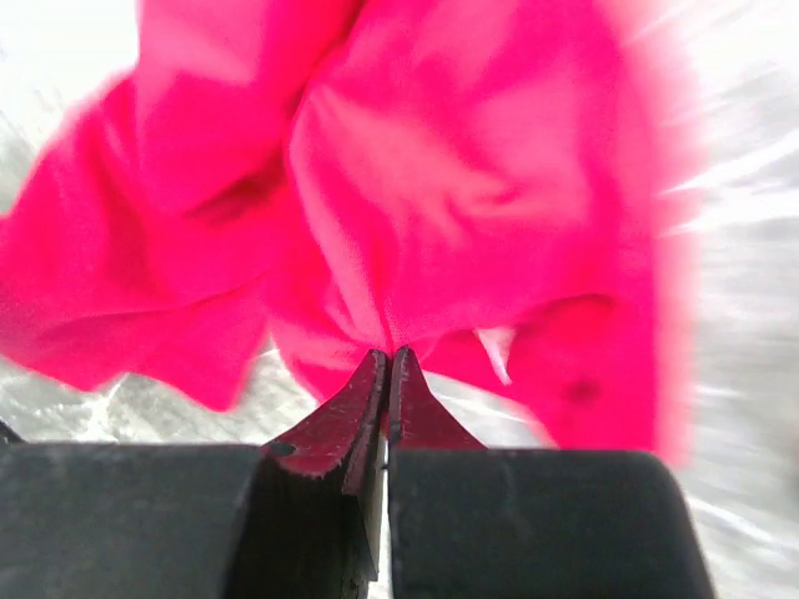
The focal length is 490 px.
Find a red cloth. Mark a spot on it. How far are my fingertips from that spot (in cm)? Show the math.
Where the fingertips would meet: at (391, 357), depth ≈ 14.9 cm
Red cloth: at (342, 177), depth ≈ 23.6 cm
Ahead = object depth − fingertip depth = 23.6 − 14.9 = 8.7 cm
Right of the fingertips ≈ -2.7 cm
Down from the fingertips ≈ -7.6 cm
Straight-line distance = √(ahead² + right² + down²) = √(8.7² + (-2.7)² + (-7.6)²) = 11.9 cm
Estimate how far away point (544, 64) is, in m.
0.236
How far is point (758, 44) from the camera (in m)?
0.239
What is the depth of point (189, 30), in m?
0.218
